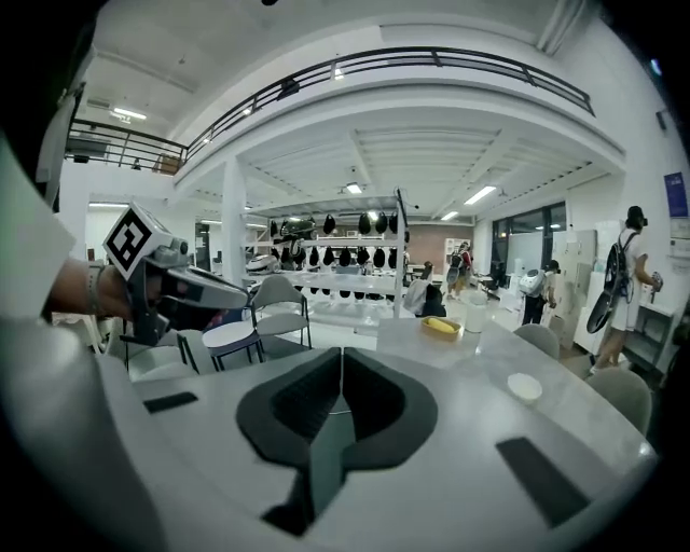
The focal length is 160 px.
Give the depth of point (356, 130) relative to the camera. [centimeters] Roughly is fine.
Somewhere near 173cm.
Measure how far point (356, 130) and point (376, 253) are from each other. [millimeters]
roughly 1647mm
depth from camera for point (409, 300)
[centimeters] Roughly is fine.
Roughly 140cm from the viewpoint.
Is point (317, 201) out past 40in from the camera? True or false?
True
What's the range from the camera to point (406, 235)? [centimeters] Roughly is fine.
132cm.
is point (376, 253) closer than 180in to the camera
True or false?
True
